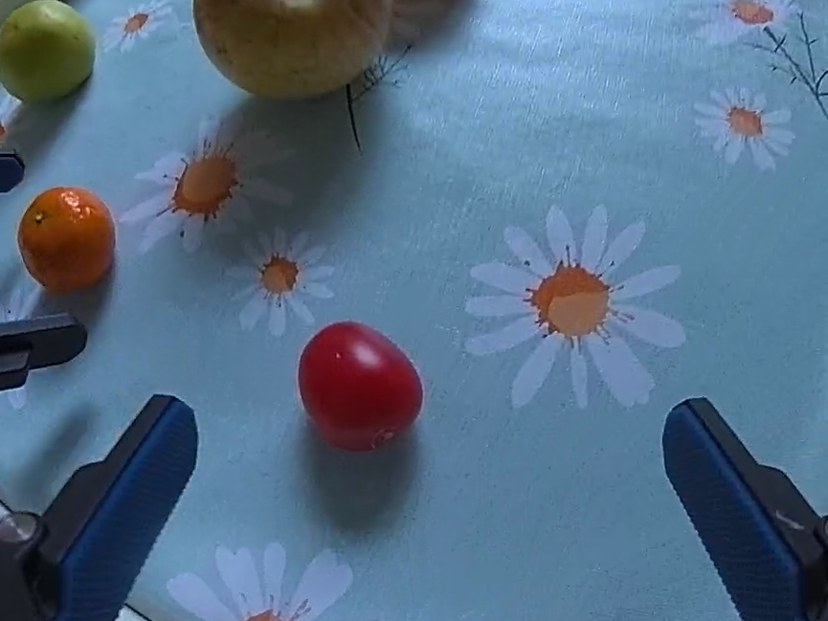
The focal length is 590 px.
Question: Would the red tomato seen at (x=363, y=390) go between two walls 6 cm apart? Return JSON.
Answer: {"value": true}

